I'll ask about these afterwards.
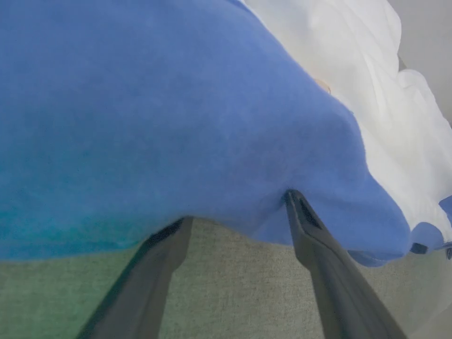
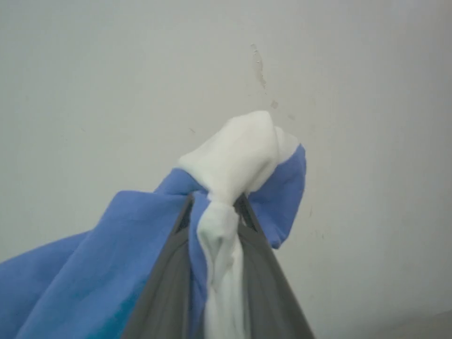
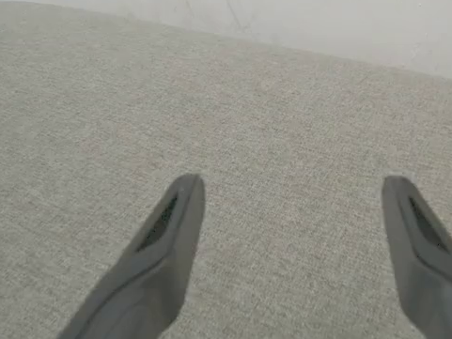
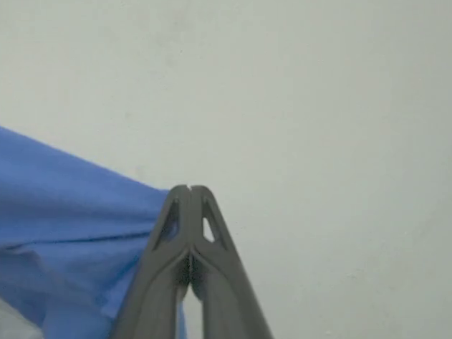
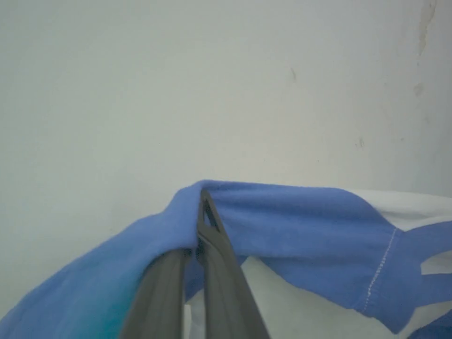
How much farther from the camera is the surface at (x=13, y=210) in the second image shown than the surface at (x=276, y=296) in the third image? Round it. 22 cm
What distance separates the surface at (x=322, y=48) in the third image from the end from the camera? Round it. 49 cm
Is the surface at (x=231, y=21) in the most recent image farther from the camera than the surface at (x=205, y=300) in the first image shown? Yes
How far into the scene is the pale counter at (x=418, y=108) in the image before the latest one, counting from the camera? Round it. 33 cm
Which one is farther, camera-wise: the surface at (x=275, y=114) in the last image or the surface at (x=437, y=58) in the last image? The surface at (x=437, y=58) in the last image
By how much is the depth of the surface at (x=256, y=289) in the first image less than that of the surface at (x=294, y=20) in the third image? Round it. 36 cm
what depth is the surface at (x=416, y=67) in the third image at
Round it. 44 cm
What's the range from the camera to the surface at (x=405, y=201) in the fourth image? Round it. 33 cm
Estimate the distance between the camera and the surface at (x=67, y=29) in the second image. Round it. 39 cm
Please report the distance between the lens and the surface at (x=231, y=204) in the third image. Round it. 21 cm
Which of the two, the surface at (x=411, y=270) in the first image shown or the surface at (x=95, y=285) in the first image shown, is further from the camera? The surface at (x=411, y=270) in the first image shown
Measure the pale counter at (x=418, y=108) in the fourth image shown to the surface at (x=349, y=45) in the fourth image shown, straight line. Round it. 9 cm
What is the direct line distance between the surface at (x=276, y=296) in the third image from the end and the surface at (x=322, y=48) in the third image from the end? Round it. 38 cm
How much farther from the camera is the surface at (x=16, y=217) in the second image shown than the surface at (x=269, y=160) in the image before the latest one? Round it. 13 cm
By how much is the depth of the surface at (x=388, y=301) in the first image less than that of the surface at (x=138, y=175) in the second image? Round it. 22 cm
